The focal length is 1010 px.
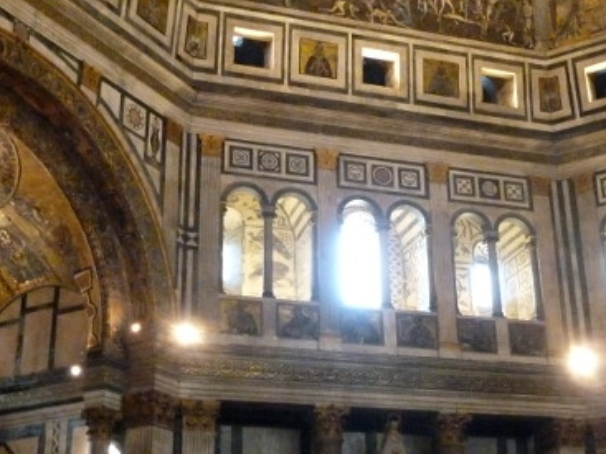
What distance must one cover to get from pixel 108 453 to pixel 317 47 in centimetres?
1015

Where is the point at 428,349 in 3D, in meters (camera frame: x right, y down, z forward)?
(2.64, 2.58, 21.12)

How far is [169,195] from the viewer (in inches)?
801

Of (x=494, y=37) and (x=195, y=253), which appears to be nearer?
(x=195, y=253)

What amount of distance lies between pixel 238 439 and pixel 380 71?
917 cm

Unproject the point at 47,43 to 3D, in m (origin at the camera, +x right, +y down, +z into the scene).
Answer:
(-4.62, -3.29, 18.57)

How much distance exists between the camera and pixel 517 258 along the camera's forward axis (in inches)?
914

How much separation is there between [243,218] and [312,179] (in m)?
1.73

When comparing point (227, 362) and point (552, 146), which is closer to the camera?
point (227, 362)

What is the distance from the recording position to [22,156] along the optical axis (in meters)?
19.2

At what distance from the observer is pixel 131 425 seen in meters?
18.7

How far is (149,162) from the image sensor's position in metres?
20.2

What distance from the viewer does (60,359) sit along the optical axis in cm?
2160

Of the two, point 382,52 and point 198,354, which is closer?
point 198,354

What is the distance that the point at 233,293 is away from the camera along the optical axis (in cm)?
2085

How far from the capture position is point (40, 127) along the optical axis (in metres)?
18.8

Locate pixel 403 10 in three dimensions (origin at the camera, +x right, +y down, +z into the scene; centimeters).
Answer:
(239, -510, 2423)

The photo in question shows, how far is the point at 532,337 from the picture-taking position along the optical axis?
71.9 feet

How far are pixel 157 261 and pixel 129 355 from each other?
1.88m

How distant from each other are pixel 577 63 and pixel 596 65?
46cm

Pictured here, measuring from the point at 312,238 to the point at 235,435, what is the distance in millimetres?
4389
